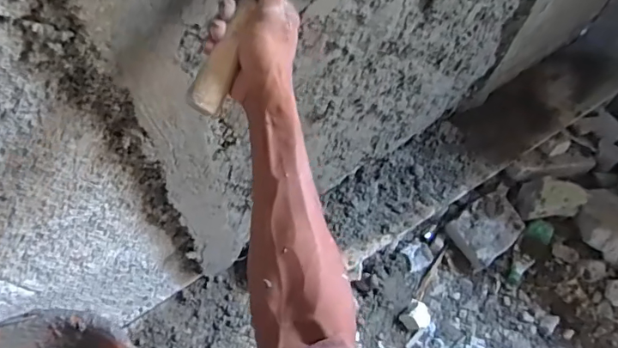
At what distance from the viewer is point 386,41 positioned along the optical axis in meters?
0.836

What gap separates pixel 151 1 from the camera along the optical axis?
1.496ft

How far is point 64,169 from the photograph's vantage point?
63.1cm

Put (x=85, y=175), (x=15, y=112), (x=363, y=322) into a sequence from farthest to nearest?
1. (x=363, y=322)
2. (x=85, y=175)
3. (x=15, y=112)

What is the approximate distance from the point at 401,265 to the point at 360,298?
174mm

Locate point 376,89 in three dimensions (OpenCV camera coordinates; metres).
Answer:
(0.137, -0.173, 1.003)

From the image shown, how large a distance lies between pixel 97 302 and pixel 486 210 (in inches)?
45.77

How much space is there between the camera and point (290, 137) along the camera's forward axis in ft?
1.419

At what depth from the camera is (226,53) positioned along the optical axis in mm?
432

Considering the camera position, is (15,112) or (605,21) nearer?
(15,112)

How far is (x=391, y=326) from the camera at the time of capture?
148.6cm

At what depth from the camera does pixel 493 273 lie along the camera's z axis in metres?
1.571

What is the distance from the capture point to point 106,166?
26.69 inches

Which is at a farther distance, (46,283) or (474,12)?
(474,12)

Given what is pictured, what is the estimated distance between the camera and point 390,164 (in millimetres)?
1520

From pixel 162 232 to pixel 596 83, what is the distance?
4.945ft

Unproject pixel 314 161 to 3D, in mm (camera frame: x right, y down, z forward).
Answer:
(12, -29, 1146)

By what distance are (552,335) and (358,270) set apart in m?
0.633

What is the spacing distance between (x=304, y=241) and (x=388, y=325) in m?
1.168

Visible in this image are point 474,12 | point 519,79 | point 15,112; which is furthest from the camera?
point 519,79

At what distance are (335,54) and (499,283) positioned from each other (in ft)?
3.620

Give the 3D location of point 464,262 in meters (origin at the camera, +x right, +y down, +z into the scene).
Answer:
(0.491, 0.279, 1.579)

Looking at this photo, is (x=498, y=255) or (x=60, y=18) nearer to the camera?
(x=60, y=18)
